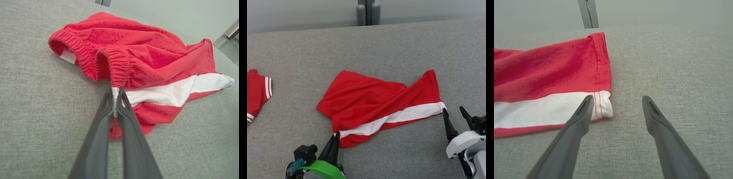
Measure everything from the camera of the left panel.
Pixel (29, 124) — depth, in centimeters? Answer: ~9.7 cm
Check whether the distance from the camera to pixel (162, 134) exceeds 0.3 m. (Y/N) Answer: N
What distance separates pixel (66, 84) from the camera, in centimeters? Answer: ~12.9 cm
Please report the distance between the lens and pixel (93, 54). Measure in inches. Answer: ~5.2 in
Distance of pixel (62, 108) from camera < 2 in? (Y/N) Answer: N
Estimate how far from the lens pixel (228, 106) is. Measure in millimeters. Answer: ~245 mm
